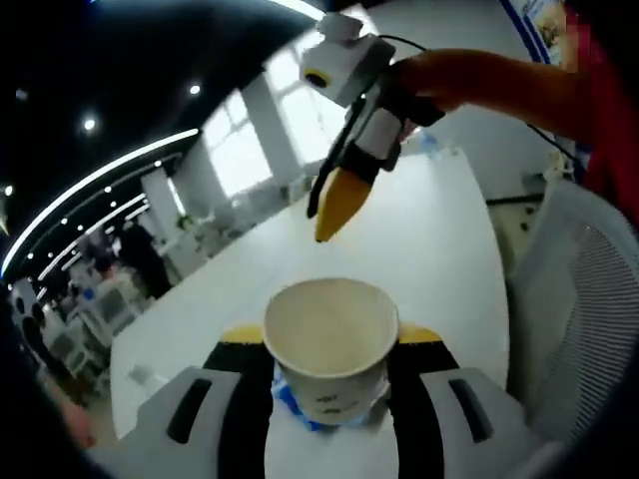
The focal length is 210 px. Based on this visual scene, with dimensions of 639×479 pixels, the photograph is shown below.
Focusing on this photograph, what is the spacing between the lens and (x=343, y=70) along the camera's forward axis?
0.129m

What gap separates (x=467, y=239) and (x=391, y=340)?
0.441 meters

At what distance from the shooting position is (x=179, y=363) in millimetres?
335

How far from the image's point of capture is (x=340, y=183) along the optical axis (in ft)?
0.464

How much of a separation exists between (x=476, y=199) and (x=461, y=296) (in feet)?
1.414

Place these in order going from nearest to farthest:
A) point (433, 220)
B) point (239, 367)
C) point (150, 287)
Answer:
point (239, 367) < point (433, 220) < point (150, 287)

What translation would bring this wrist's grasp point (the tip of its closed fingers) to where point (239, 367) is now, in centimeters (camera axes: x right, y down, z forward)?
(-3.1, 0.0, -6.2)

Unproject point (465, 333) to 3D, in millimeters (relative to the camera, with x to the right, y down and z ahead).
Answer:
(191, 139, 226)

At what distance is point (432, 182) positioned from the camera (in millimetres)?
849

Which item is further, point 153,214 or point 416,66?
point 153,214

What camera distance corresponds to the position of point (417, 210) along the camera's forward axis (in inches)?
25.68

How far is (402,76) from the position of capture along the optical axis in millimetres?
128

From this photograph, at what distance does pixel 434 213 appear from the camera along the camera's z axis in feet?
1.931

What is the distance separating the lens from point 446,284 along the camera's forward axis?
0.326 m

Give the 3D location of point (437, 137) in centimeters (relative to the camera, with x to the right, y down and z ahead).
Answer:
(118.9, -104.8, 191.2)

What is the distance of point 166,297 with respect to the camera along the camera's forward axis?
738mm

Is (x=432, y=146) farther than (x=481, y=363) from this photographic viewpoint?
Yes

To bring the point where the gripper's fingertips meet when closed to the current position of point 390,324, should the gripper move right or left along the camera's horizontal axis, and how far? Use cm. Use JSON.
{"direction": "right", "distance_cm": 3.1}

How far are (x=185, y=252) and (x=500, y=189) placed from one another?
4179 millimetres

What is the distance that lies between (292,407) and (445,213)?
60.2 centimetres

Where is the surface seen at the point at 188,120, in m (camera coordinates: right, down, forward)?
(-2.941, -2.384, 3.262)

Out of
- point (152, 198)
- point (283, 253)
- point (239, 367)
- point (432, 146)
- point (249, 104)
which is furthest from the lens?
point (152, 198)

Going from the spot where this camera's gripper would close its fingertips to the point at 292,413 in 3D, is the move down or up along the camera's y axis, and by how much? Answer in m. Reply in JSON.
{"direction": "down", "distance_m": 0.158}

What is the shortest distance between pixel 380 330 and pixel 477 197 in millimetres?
688

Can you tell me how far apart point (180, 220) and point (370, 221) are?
3.345 meters

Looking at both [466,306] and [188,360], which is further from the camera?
[188,360]

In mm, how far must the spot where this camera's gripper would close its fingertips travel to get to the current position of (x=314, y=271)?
421
